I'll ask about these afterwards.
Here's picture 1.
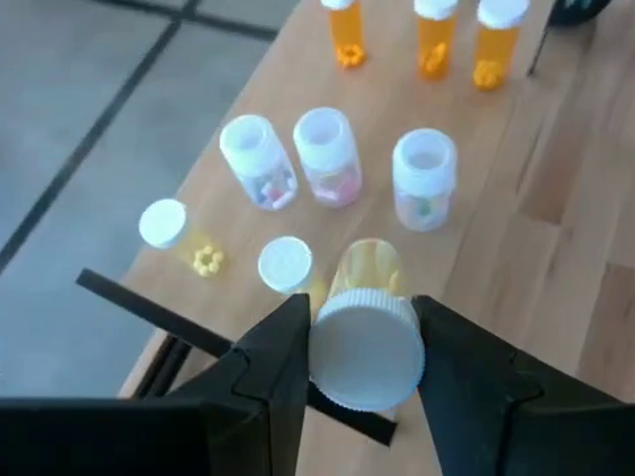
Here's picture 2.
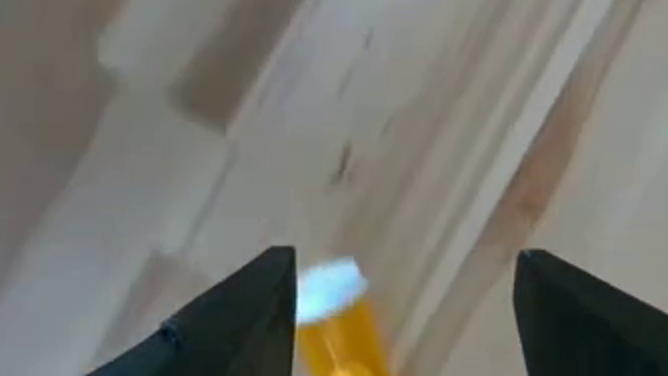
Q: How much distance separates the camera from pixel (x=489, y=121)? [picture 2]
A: 8 inches, roughly.
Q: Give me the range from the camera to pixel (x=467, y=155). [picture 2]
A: Close to 8 inches.
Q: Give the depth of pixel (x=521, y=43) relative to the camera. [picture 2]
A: Around 8 inches.
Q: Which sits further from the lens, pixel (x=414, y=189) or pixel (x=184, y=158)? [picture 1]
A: Pixel (x=184, y=158) lies farther out.
